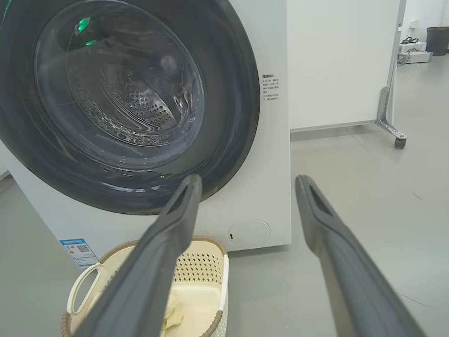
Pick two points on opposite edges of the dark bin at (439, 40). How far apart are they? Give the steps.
Real size ~ 27.4 cm
Opposite edges: (438, 55), (441, 27)
Apparent size = sqrt((441 - 438)**2 + (55 - 27)**2) = 28 px
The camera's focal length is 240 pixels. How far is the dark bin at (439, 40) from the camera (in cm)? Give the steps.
Depth = focal length * real size / apparent size = 240 * 27.4 / 28 = 234.9 cm
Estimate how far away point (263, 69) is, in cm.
40.6
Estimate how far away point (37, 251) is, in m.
0.774
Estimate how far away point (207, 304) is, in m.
0.561
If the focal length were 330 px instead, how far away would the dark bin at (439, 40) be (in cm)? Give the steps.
Depth = focal length * real size / apparent size = 330 * 27.4 / 28 = 322.9 cm
